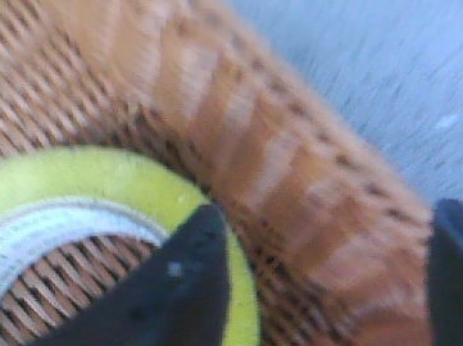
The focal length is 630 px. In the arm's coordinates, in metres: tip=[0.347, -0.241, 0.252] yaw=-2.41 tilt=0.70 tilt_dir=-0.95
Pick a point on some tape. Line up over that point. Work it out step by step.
Tape: at (71, 181)
Where the gripper would land: (279, 298)
Gap right in the picture ~ -0.066 m
Gap up in the picture ~ 0.028 m
Picture right, in the arm's axes = (cos(yaw), sin(yaw)) = (cos(-2.41), sin(-2.41)) = (-0.744, -0.668)
Picture up, in the arm's axes = (-sin(yaw), cos(yaw)) = (0.668, -0.744)
Move = gap right * picture right + gap up * picture up = -0.066 * (-0.744, -0.668) + 0.028 * (0.668, -0.744) = (0.068, 0.023) m
New position = tip + move = (0.347, -0.241) + (0.068, 0.023) = (0.415, -0.218) m
Length of the move = sqrt(0.068**2 + 0.023**2) = 0.072 m
Lined up before the move (within 0.02 m)? 0.072 >= 0.02, so no
